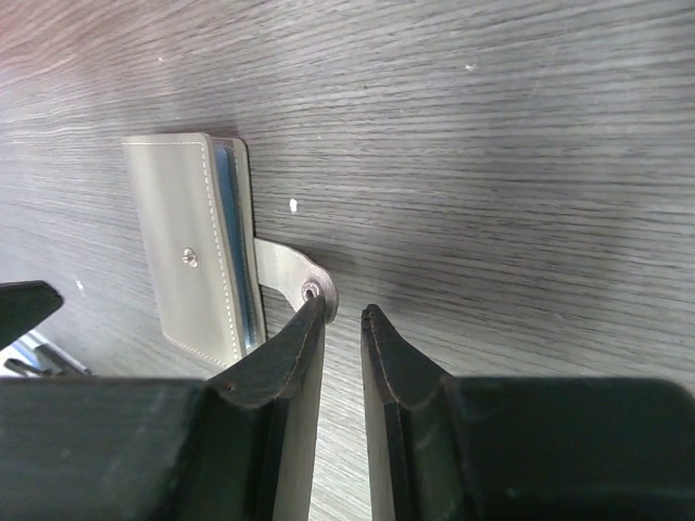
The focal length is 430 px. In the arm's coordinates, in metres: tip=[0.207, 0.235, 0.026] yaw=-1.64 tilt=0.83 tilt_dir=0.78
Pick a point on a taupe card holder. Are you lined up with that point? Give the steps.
Taupe card holder: at (209, 261)
Going straight down, the gripper lands at: (346, 308)
Error right in the picture ≈ -0.064 m
Error up in the picture ≈ 0.007 m
Picture right, in the arm's axes = (cos(yaw), sin(yaw)) = (cos(-1.64), sin(-1.64)) = (-0.069, -0.998)
Picture up, in the arm's axes = (-sin(yaw), cos(yaw)) = (0.998, -0.069)
Move = error right × picture right + error up × picture up = -0.064 × (-0.069, -0.998) + 0.007 × (0.998, -0.069) = (0.011, 0.063) m
Goal = tip + move = (0.207, 0.235) + (0.011, 0.063) = (0.218, 0.298) m
Length of the move = √(0.011² + 0.063²) = 0.064 m
Lined up (within 0.02 m)? 0.064 ≥ 0.02, so no
